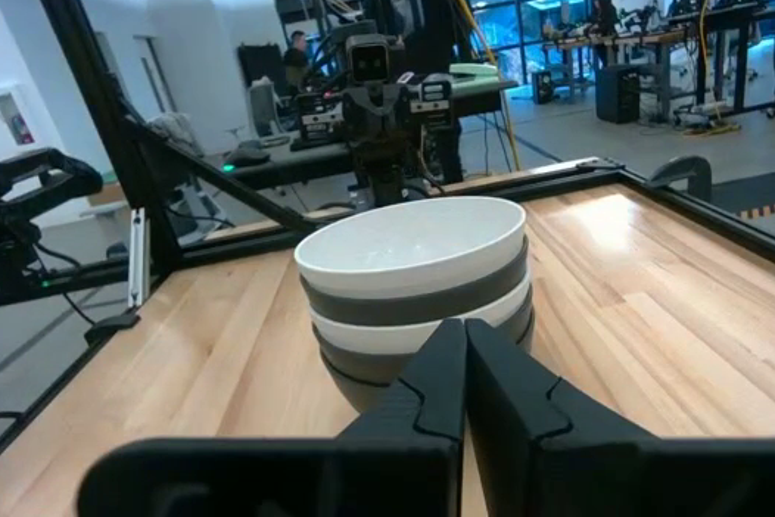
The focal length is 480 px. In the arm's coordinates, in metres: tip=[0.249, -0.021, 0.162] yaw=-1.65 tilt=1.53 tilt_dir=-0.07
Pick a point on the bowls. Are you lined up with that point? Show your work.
Bowls: pixel (414, 274)
Spot straight below the gripper: below the image
Gap right in the image ≈ -0.023 m
Gap up in the image ≈ 0.133 m
Image right, in the arm's axes = (cos(yaw), sin(yaw)) = (cos(-1.65), sin(-1.65)) = (-0.079, -0.997)
Image up, in the arm's axes = (-sin(yaw), cos(yaw)) = (0.997, -0.079)
Move = gap right × image right + gap up × image up = -0.023 × (-0.079, -0.997) + 0.133 × (0.997, -0.079) = (0.134, 0.012) m
New position = tip + move = (0.249, -0.021) + (0.134, 0.012) = (0.383, -0.009) m
Distance to move = √(0.134² + 0.012²) = 0.135 m
Lined up (within 0.02 m)? 0.135 ≥ 0.02, so no
